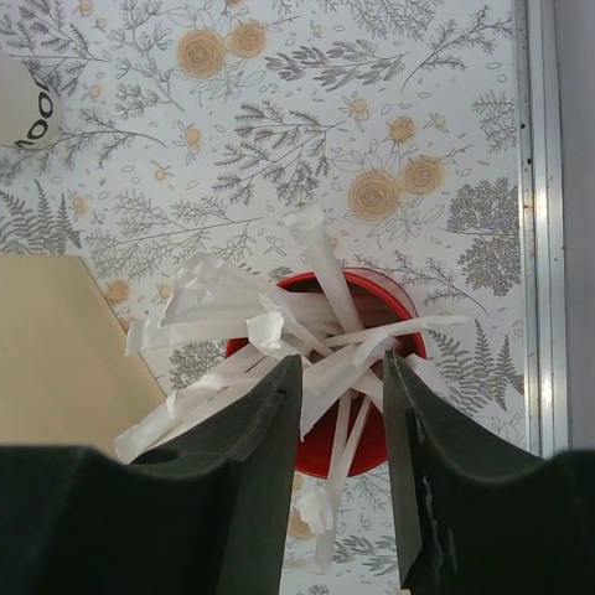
Is it a move to the right to line the TCP up with the cup near (3, 104)?
no

Suppose you drive the end effector forward by 10 cm. Would you still come up short of the cup near (3, 104)?
yes

